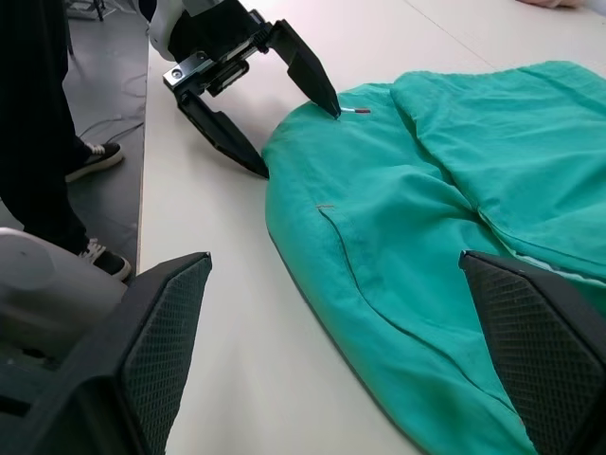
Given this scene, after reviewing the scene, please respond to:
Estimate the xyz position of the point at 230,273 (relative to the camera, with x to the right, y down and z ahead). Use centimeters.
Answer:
(-3.8, 2.3, 19.8)

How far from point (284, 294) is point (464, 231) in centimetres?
10.8

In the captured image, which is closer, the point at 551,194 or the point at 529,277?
the point at 529,277

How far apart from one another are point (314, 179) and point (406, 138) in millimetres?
98

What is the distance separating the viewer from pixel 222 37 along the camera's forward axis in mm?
244

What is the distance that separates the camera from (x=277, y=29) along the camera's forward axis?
0.26 m

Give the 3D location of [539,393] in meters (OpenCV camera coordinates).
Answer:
(0.044, 0.030, 0.068)

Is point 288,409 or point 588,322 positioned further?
point 288,409

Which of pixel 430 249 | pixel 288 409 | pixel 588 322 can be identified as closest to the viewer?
pixel 588 322

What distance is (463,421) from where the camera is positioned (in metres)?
0.14

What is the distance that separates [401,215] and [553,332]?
14.4 cm

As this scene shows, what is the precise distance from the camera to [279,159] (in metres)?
0.24

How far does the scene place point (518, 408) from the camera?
76 millimetres

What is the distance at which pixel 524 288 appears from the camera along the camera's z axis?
75mm

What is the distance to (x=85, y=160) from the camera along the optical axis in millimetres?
1309

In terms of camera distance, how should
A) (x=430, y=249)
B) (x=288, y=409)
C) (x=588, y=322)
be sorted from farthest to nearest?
(x=430, y=249) → (x=288, y=409) → (x=588, y=322)

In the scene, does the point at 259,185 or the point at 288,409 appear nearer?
the point at 288,409

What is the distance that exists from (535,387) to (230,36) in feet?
0.83

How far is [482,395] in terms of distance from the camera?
0.460 feet

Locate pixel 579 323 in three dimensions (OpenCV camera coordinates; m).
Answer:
(0.047, 0.016, 0.062)

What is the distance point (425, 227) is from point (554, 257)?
0.07 metres

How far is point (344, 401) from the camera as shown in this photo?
0.16 meters

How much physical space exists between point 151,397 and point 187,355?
18mm
